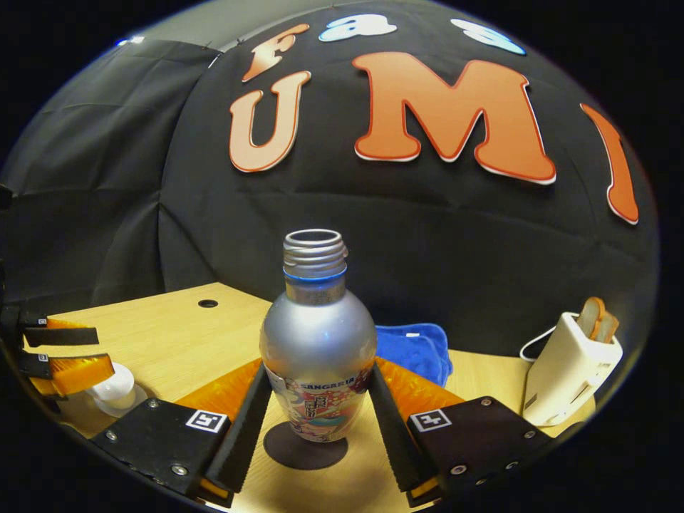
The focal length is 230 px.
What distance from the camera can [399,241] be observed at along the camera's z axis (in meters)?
0.412

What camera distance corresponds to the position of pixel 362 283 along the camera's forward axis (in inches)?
17.89

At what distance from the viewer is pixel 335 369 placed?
0.289 feet

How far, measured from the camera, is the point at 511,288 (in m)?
0.347

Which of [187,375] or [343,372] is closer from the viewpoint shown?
[343,372]

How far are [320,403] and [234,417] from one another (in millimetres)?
45

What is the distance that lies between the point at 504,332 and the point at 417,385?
40.0 cm

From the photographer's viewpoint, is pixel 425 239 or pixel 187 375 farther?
pixel 425 239

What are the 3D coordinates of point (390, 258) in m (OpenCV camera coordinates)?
(0.092, 0.005, 0.424)

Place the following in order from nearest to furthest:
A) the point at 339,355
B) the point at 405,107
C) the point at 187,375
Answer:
the point at 339,355
the point at 187,375
the point at 405,107

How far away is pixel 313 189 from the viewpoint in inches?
16.98

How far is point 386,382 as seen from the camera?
10.5 centimetres

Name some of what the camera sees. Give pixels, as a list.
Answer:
- water bottle (318,350)
- toaster (568,371)

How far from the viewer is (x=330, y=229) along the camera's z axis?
0.452 metres

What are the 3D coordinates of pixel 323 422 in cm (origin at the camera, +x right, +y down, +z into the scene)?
(-0.7, 11.5, 10.5)

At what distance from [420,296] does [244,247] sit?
0.429 metres

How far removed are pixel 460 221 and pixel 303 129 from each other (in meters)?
0.370

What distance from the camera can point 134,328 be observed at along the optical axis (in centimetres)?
29.4
